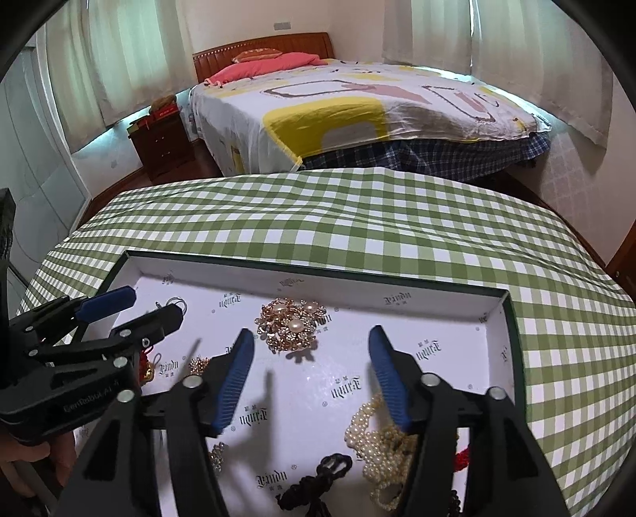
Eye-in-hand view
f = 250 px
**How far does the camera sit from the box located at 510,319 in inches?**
approx. 4.4 in

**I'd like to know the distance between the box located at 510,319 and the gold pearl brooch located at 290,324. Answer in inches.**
approx. 5.7 in

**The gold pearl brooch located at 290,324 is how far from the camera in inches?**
approx. 6.1 in

